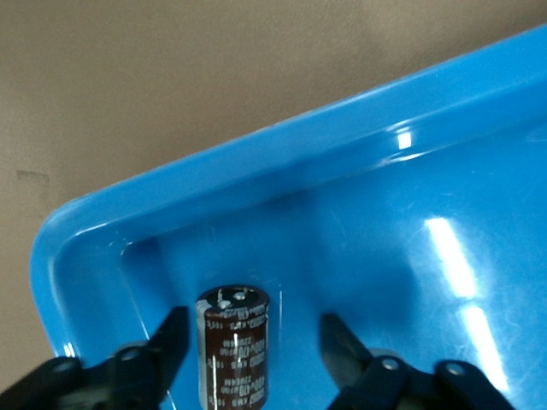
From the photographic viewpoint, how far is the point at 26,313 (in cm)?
18.5

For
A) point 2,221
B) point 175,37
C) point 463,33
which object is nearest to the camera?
point 463,33

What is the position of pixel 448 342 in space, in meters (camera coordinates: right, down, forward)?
(0.071, 0.055, 0.135)

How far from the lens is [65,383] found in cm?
10.0

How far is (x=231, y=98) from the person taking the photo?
14.2 cm

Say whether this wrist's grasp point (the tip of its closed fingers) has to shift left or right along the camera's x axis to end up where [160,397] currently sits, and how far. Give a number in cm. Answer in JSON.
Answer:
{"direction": "left", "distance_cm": 3.3}

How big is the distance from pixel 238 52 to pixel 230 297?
0.10 metres

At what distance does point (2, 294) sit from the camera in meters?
0.19

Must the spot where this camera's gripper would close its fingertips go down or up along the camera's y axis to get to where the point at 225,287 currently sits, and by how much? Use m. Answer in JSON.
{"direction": "up", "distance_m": 0.027}

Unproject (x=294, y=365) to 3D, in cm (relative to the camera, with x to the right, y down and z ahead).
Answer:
(0.8, 7.2, 15.1)

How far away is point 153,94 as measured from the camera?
0.15 m

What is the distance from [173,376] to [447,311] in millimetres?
117

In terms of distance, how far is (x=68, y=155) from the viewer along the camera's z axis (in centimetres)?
16.4

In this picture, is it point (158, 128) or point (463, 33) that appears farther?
point (158, 128)

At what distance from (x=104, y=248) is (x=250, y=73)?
0.10m

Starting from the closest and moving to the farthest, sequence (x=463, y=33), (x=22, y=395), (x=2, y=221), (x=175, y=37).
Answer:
(x=22, y=395) → (x=463, y=33) → (x=175, y=37) → (x=2, y=221)

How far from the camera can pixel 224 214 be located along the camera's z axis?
0.15 meters

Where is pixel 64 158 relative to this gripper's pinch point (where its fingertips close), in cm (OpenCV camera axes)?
(-9.6, -8.7, 0.0)

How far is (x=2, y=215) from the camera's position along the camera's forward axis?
179 mm

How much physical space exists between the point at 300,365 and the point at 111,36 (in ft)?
0.57

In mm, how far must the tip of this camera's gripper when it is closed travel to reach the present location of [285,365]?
21

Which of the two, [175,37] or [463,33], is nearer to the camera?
[463,33]

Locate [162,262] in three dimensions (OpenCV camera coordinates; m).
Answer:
(-0.053, 0.025, 0.156)

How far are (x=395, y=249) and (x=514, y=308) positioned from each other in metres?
0.05

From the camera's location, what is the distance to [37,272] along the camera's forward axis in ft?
0.45

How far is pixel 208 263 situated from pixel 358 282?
0.07 meters

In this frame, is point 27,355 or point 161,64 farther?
point 27,355
